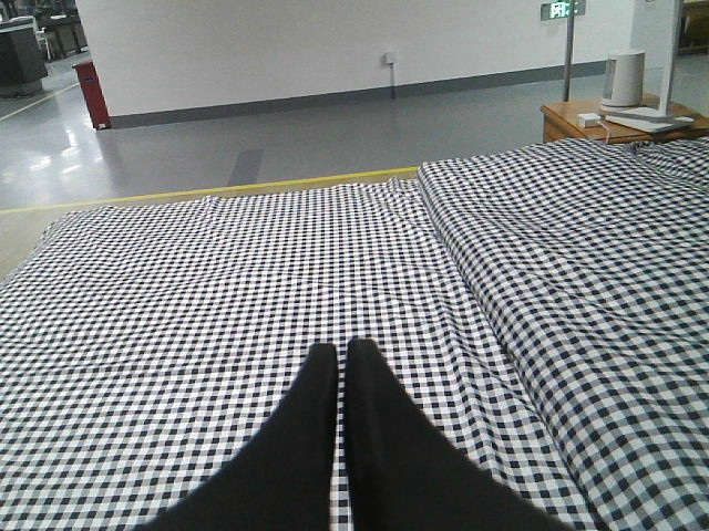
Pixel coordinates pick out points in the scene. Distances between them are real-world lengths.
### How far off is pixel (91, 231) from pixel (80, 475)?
Approximately 86 centimeters

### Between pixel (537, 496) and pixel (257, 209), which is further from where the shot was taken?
Pixel (257, 209)

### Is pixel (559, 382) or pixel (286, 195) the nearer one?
Pixel (559, 382)

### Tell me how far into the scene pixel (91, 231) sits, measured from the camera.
Approximately 142 centimeters

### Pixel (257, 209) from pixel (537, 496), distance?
Approximately 100 centimeters

